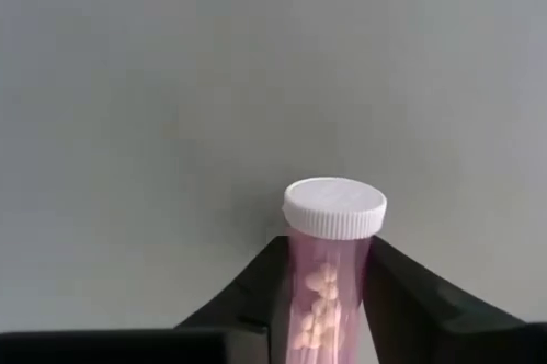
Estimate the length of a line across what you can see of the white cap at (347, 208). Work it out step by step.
Actual span ≈ 2.7 cm
Edges: (283, 208), (386, 208)
Span in the image = 386 - 283 = 103 px
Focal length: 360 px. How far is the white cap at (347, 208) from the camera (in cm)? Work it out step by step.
Distance = focal length * actual span / span in the image = 360 * 2.7 / 103 = 9.4 cm
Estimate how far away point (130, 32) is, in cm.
9.4
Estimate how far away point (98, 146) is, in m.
0.101
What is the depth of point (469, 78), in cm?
10.5
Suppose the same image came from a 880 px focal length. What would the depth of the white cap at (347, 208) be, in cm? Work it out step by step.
Distance = focal length * actual span / span in the image = 880 * 2.7 / 103 = 23.1 cm
